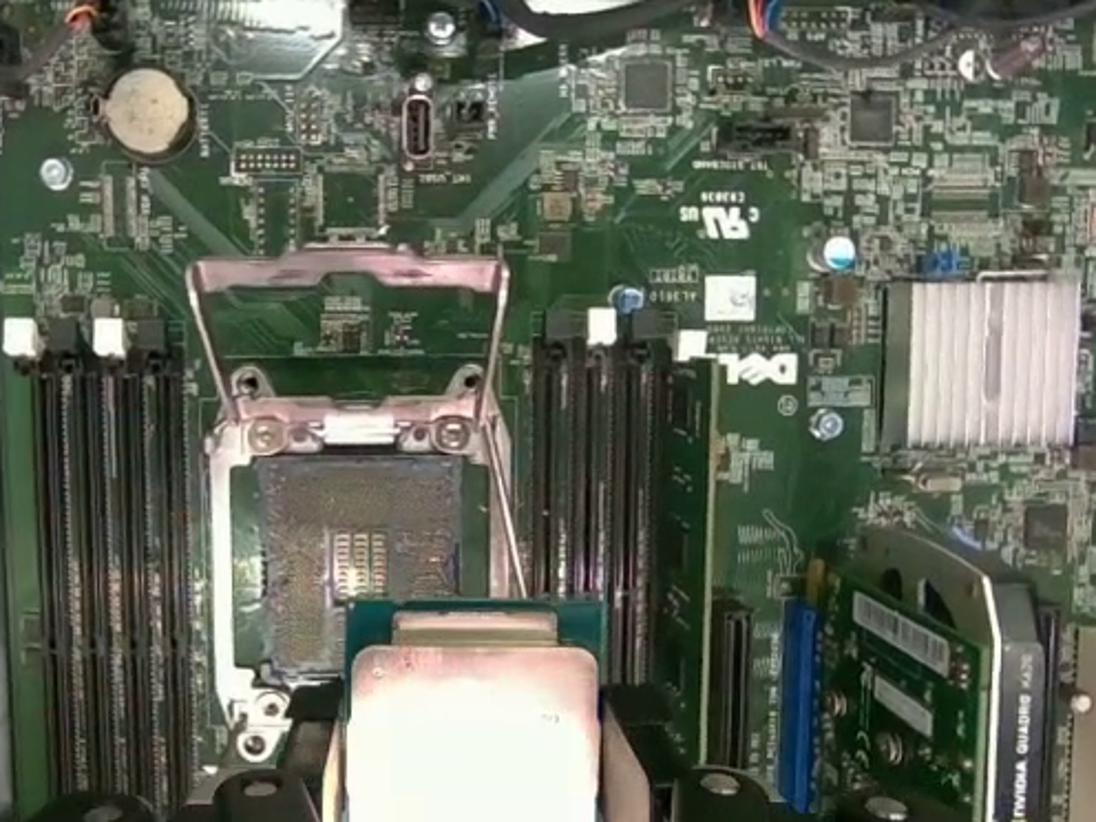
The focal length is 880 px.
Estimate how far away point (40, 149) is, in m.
0.217
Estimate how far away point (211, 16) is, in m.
0.216
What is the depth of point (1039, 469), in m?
0.233
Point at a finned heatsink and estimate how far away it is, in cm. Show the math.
Pixel: (984, 350)
Edge pixels: (887, 361), (1077, 361)
Span in the image = 1077 - 887 = 190 px
Physical span ~ 4.8 cm
Distance = focal length * physical span / span in the image = 880 * 4.8 / 190 = 22.2 cm
